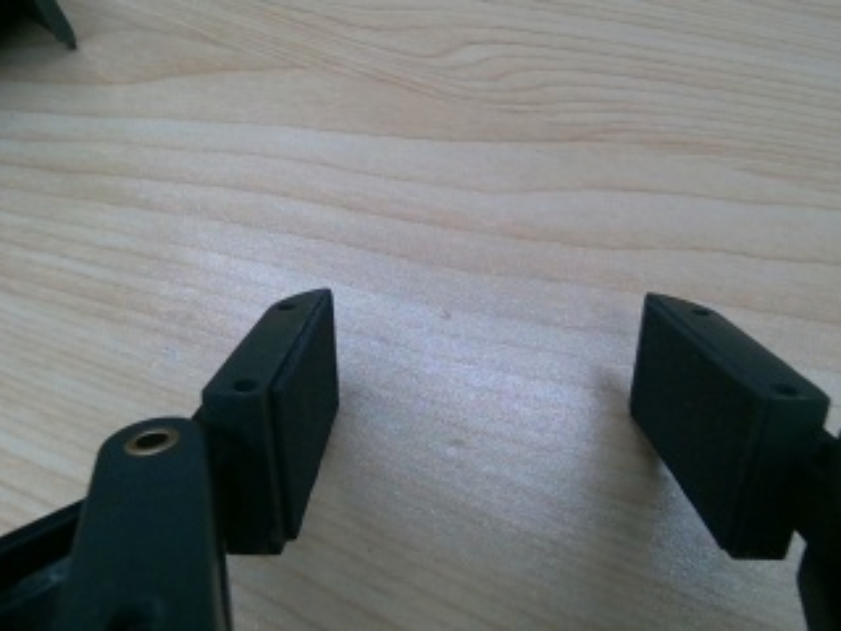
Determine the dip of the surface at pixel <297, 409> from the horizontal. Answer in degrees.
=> 87
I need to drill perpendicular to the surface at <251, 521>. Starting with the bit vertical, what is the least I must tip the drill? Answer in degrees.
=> 46
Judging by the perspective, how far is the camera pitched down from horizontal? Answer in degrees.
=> 61
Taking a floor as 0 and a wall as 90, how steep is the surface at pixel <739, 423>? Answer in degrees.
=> 82
